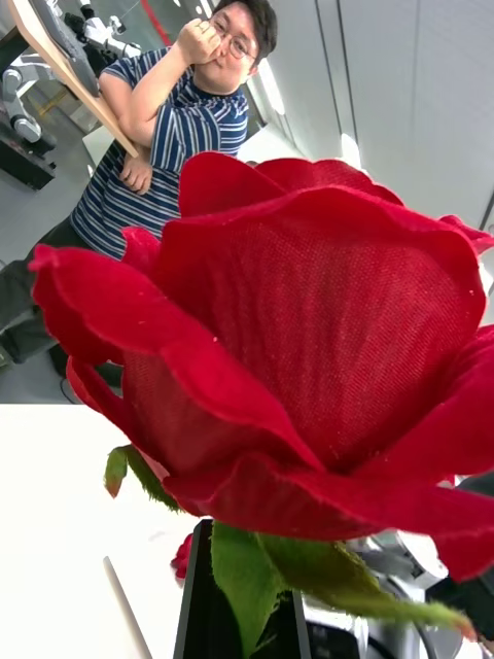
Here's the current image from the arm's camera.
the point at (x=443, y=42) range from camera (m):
2.68
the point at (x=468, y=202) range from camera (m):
3.36
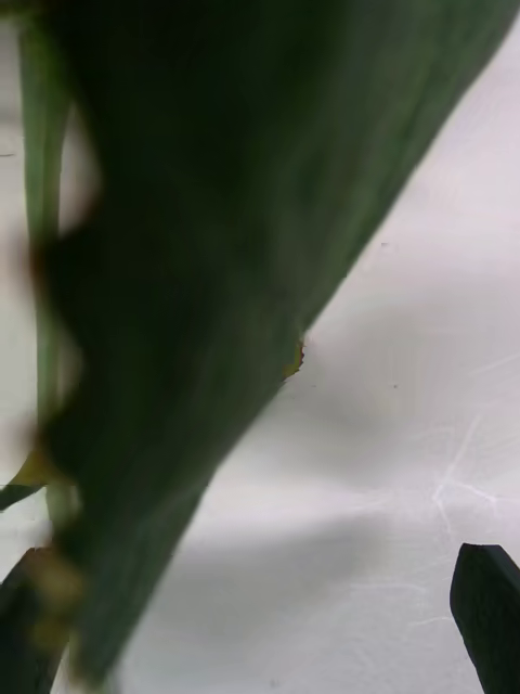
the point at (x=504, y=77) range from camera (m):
0.09
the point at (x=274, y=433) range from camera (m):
0.11
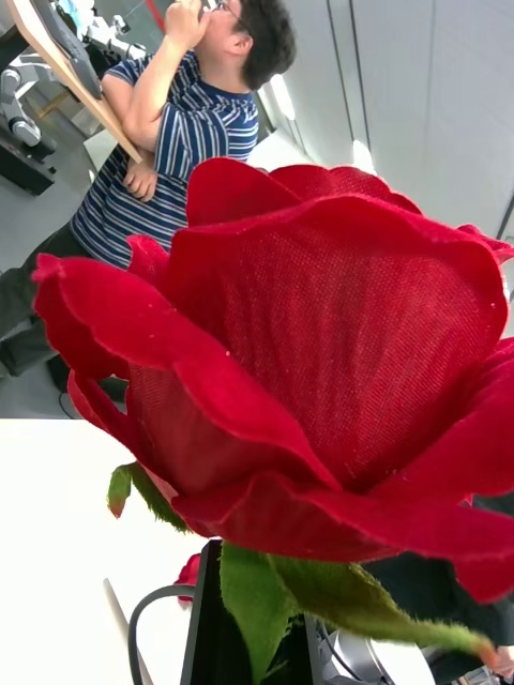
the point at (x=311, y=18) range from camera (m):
3.93
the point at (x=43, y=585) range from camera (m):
0.48
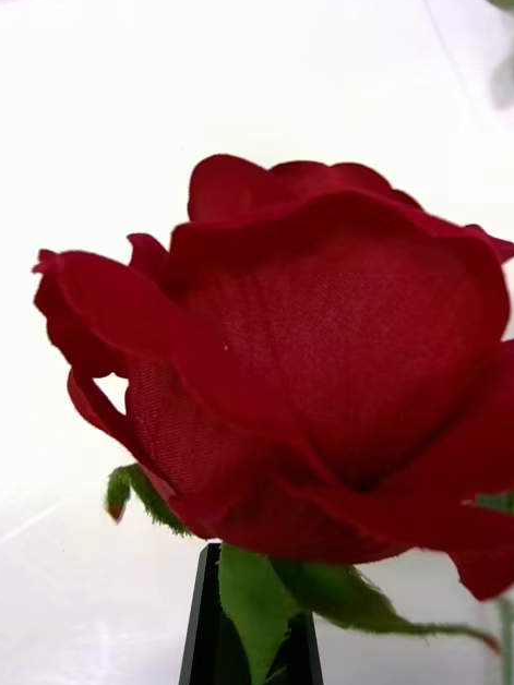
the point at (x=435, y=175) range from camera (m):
0.27
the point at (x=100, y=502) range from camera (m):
0.22
